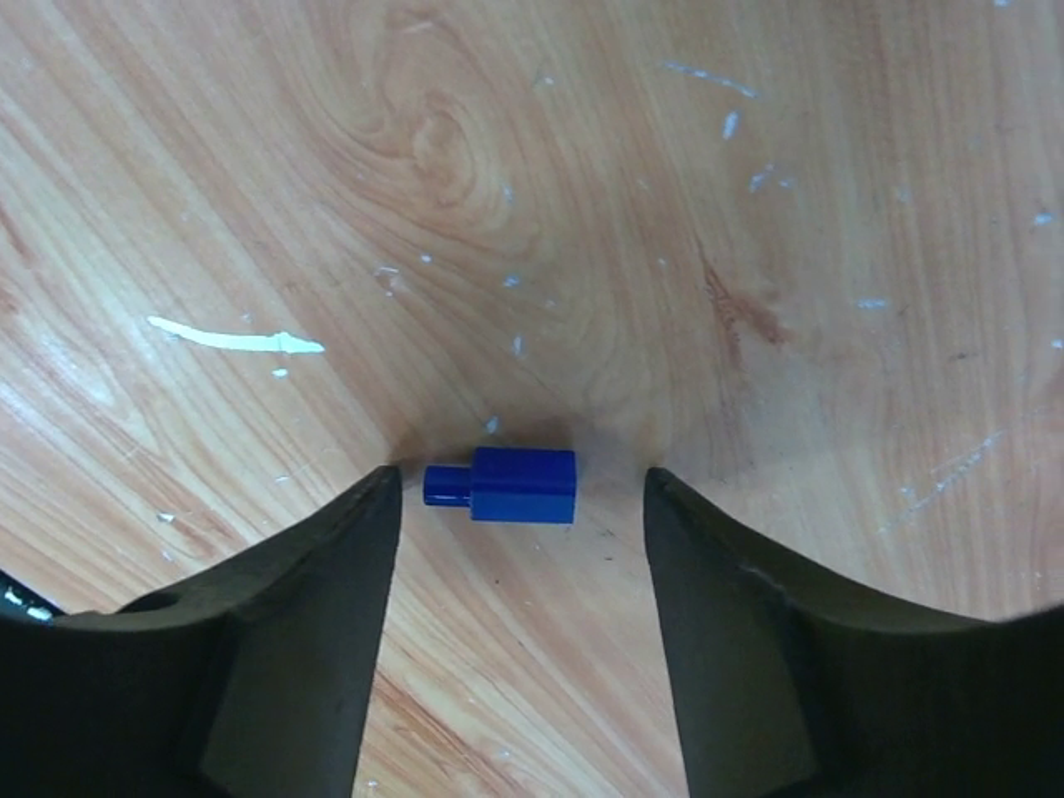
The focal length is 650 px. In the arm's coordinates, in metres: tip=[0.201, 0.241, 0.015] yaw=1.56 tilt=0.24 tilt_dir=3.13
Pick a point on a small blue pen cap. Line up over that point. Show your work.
Small blue pen cap: pixel (506, 484)
Spot straight below the gripper: (499, 480)
Error right in the image ≈ 0.002 m
Error up in the image ≈ 0.006 m
Image right, in the arm's axes = (cos(yaw), sin(yaw)) = (cos(1.56), sin(1.56)) = (0.011, 1.000)
Image up, in the arm's axes = (-sin(yaw), cos(yaw)) = (-1.000, 0.011)
Move = error right × image right + error up × image up = 0.002 × (0.011, 1.000) + 0.006 × (-1.000, 0.011) = (-0.006, 0.002) m
Goal = tip + move = (0.201, 0.241) + (-0.006, 0.002) = (0.195, 0.243) m
Distance to move = √((-0.006)² + 0.002²) = 0.006 m
Lined up to begin with (within 0.02 m)? 0.006 < 0.02, so yes
